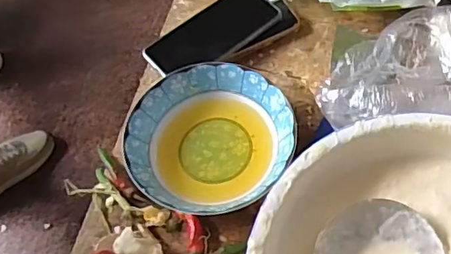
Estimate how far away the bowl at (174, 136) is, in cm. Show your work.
Edges: (122, 138), (296, 138)
Real size ≈ 18.5 cm
Apparent size = 296 - 122 = 174 px
Focal length ≈ 510 px
Distance = focal length * real size / apparent size = 510 * 18.5 / 174 = 54.2 cm
